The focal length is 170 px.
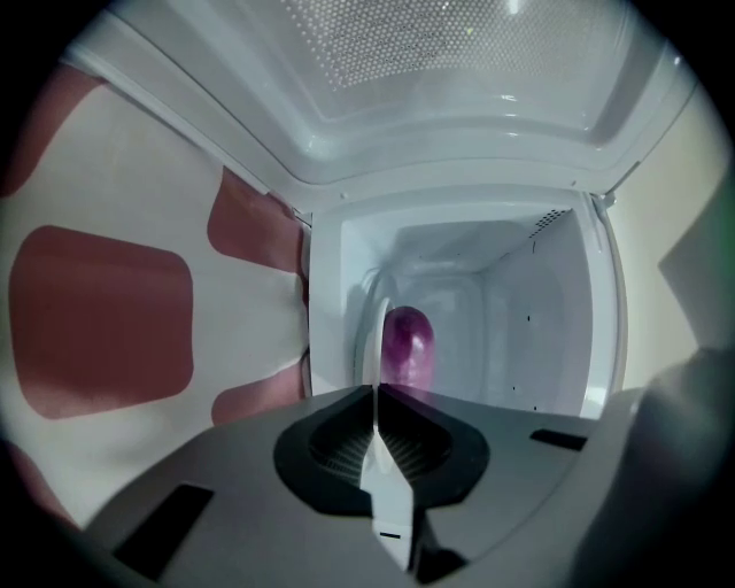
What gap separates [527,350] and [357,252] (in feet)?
0.793

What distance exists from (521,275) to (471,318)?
0.503 feet

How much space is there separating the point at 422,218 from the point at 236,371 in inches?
6.22

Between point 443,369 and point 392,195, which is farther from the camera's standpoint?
point 443,369

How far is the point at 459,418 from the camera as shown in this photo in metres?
0.055

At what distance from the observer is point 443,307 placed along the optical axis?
0.325 metres

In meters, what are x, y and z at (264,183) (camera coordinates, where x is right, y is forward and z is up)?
(-0.063, 0.085, 0.069)

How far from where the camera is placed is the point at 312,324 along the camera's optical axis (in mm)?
122

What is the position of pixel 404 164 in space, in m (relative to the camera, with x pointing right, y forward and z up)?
(0.019, 0.077, 0.068)

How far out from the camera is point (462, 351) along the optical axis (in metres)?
0.309

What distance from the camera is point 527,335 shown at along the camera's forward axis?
0.570 ft

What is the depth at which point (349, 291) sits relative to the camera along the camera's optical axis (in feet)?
0.424

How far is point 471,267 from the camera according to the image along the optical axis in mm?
283

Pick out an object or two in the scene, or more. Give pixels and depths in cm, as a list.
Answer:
- eggplant (408,345): 11.6 cm

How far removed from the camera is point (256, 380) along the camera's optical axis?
9.6 cm

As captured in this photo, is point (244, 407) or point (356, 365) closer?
point (244, 407)

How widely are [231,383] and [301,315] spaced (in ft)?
0.250

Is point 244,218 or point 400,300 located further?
point 400,300
